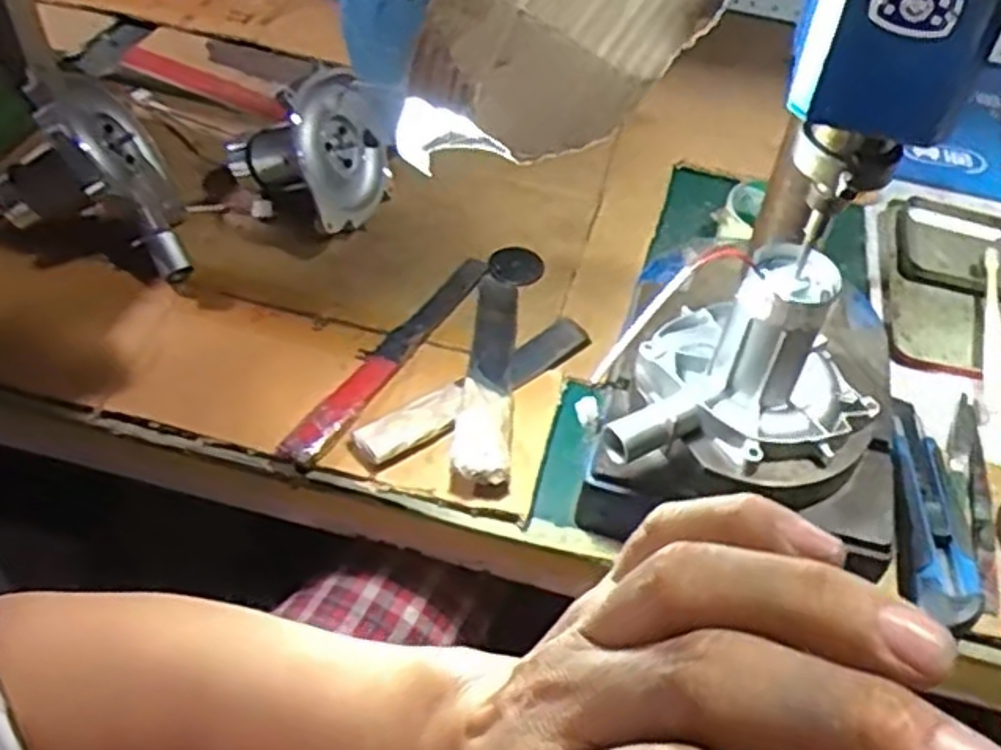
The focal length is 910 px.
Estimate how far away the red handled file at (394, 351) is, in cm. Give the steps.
Endpoints: (483, 260), (288, 461)
Physical size ≈ 20.6 cm
Apparent size = √((483 - 288)² + (461 - 260)²) = 280 px
Depth = focal length × physical size / apparent size = 910 × 20.6 / 280 = 67.0 cm
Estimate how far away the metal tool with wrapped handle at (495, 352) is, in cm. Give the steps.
Endpoints: (518, 247), (476, 486)
Physical size ≈ 18.2 cm
Apparent size = √((518 - 476)² + (486 - 247)²) = 243 px
Depth = focal length × physical size / apparent size = 910 × 18.2 / 243 = 68.2 cm
